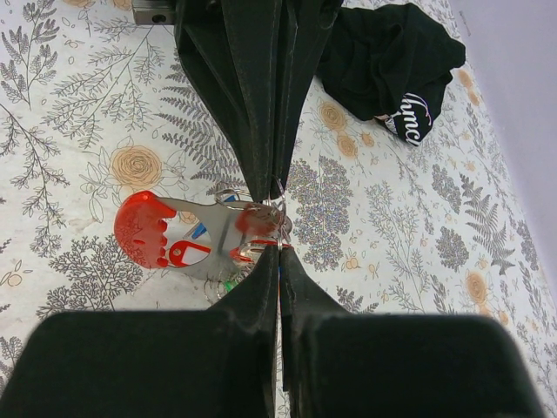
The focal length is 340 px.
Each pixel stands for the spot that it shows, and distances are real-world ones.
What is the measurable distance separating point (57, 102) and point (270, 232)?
0.227m

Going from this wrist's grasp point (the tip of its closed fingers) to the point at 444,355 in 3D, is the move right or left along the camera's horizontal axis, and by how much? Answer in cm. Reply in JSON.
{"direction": "right", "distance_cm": 1.6}

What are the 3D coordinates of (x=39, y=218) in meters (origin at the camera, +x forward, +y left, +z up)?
(0.237, 0.170, -0.004)

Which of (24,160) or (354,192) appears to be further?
(354,192)

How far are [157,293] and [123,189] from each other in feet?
0.285

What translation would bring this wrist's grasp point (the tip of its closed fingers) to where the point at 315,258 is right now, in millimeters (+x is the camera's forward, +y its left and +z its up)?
(186, -34, -26)

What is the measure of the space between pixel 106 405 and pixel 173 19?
0.158 metres

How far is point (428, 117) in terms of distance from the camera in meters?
0.440

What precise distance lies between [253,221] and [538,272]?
554 millimetres

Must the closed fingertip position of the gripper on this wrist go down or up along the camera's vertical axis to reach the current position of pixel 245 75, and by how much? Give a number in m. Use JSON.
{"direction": "up", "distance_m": 0.067}

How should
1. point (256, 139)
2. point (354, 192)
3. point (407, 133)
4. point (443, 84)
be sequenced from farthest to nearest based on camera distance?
1. point (443, 84)
2. point (407, 133)
3. point (354, 192)
4. point (256, 139)

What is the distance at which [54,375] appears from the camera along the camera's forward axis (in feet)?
0.100

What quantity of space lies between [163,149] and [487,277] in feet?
1.435

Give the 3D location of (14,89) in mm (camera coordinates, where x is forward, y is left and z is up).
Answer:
(255, 203, 94)

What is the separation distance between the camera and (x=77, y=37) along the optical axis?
29.1 cm

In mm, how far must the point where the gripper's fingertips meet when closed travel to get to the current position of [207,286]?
146

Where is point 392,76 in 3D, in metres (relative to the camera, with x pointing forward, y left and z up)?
(0.389, -0.127, 0.157)

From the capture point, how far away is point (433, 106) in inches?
18.02

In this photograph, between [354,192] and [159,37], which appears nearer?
[159,37]

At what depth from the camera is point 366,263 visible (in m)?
0.364

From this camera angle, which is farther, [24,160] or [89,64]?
[89,64]

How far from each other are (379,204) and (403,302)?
114mm

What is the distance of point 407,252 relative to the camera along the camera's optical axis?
39.8 centimetres

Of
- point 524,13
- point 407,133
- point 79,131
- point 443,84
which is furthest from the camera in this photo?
point 524,13

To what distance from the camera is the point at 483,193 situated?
51.7 cm

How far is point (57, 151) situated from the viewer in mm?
256

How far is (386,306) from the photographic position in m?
0.358
